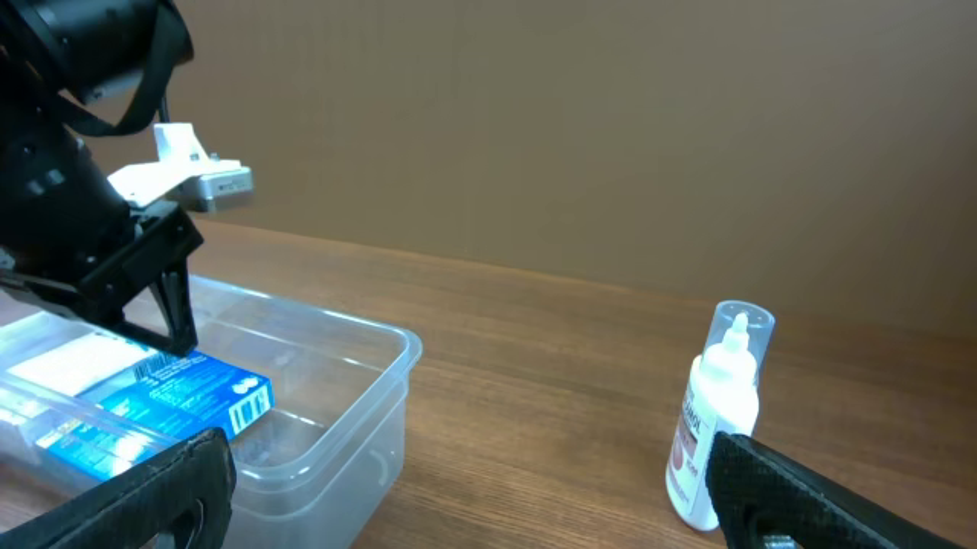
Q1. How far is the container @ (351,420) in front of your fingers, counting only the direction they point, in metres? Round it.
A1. 0.11 m.

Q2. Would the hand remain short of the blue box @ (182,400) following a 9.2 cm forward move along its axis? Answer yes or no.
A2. Yes.

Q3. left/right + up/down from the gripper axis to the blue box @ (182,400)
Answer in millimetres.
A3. Left by 204 mm, down by 144 mm.

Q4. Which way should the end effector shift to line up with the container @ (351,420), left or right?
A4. Left.

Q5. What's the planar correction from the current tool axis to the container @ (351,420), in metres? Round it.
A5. Left by 0.06 m, down by 0.09 m.

